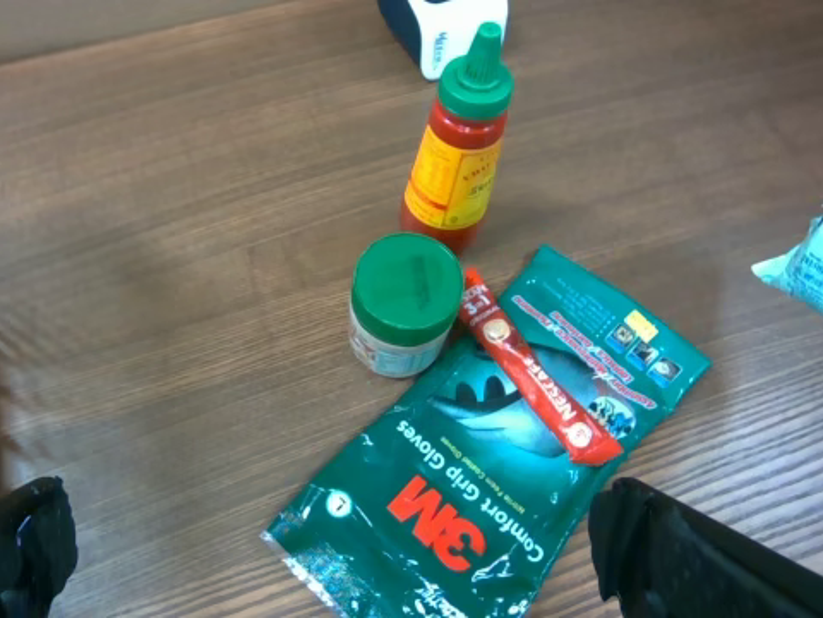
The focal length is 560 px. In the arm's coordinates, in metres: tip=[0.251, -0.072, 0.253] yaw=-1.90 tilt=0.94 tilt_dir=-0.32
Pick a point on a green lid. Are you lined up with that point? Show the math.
Green lid: at (405, 290)
Spot straight below the gripper: (342, 572)
Offset right in the picture ≈ 0.036 m
Offset up in the picture ≈ 0.145 m
Picture right, in the arm's axes = (cos(yaw), sin(yaw)) = (cos(-1.90), sin(-1.90)) = (-0.323, -0.946)
Picture up, in the arm's axes = (-sin(yaw), cos(yaw)) = (0.946, -0.323)
Move = offset right · picture right + offset up · picture up = 0.036 · (-0.323, -0.946) + 0.145 · (0.946, -0.323) = (0.126, -0.081) m
Goal = tip + move = (0.251, -0.072) + (0.126, -0.081) = (0.377, -0.153) m
Distance to move = √(0.126² + (-0.081)²) = 0.150 m
Lined up (within 0.02 m)? 0.150 ≥ 0.02, so no
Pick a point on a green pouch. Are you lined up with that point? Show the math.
Green pouch: at (426, 529)
Spot straight below the gripper: (342, 572)
Offset right in the picture ≈ 0.049 m
Offset up in the picture ≈ 0.023 m
Picture right, in the arm's axes = (cos(yaw), sin(yaw)) = (cos(-1.90), sin(-1.90)) = (-0.323, -0.946)
Picture up, in the arm's axes = (-sin(yaw), cos(yaw)) = (0.946, -0.323)
Move = offset right · picture right + offset up · picture up = 0.049 · (-0.323, -0.946) + 0.023 · (0.946, -0.323) = (0.006, -0.054) m
Goal = tip + move = (0.251, -0.072) + (0.006, -0.054) = (0.257, -0.126) m
Distance to move = √(0.006² + (-0.054)²) = 0.054 m
Lined up (within 0.02 m)? 0.054 ≥ 0.02, so no
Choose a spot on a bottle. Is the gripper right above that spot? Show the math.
Bottle: at (448, 191)
Spot straight below the gripper: (342, 572)
Offset right in the picture ≈ 0.067 m
Offset up in the picture ≈ 0.219 m
Picture right, in the arm's axes = (cos(yaw), sin(yaw)) = (cos(-1.90), sin(-1.90)) = (-0.323, -0.946)
Picture up, in the arm's axes = (-sin(yaw), cos(yaw)) = (0.946, -0.323)
Move = offset right · picture right + offset up · picture up = 0.067 · (-0.323, -0.946) + 0.219 · (0.946, -0.323) = (0.186, -0.134) m
Goal = tip + move = (0.251, -0.072) + (0.186, -0.134) = (0.437, -0.206) m
Distance to move = √(0.186² + (-0.134)²) = 0.229 m
Lined up (within 0.02 m)? 0.229 ≥ 0.02, so no
